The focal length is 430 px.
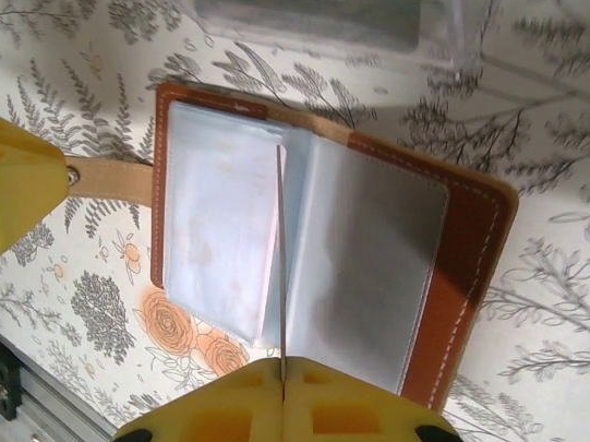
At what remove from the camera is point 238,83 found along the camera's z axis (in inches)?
6.73

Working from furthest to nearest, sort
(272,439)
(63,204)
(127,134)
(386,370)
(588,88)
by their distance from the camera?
(63,204), (127,134), (386,370), (588,88), (272,439)

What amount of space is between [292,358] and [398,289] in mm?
53

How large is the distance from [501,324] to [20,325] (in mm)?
344

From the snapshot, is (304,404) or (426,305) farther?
(426,305)

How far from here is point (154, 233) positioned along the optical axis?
21.2cm

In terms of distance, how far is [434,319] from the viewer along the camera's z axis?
122 mm

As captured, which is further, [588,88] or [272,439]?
[588,88]

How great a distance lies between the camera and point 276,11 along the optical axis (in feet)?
0.508

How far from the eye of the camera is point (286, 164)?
0.152m

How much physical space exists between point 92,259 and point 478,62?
22.9 cm

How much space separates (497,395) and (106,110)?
0.704ft

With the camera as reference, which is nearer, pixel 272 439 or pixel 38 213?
pixel 272 439

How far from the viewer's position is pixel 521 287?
0.461 ft

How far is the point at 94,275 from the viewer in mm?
258

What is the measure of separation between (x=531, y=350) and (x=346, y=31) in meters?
0.124

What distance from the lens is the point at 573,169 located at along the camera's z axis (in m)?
0.125

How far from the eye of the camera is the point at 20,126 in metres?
0.254

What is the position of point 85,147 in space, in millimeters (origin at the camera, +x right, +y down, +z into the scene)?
(-116, -40, 229)

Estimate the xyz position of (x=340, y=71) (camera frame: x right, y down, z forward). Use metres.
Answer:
(0.016, -0.052, 0.149)

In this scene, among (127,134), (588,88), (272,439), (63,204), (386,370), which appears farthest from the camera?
(63,204)

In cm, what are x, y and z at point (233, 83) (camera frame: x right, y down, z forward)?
(-2.5, -5.6, 17.2)

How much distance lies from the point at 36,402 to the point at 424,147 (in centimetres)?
38.1
